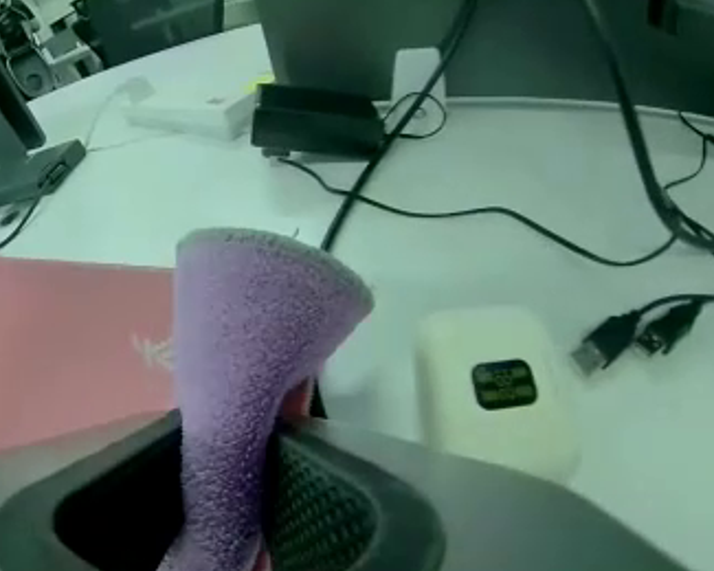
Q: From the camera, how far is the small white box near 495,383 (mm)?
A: 108 mm
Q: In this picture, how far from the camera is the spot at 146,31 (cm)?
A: 67.5 cm
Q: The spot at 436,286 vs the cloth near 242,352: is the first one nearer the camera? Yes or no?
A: no
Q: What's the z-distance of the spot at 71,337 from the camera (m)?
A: 0.143 m
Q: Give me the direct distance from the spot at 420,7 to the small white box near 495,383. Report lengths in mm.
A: 230 mm
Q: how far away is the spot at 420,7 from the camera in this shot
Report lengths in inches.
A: 7.6 in
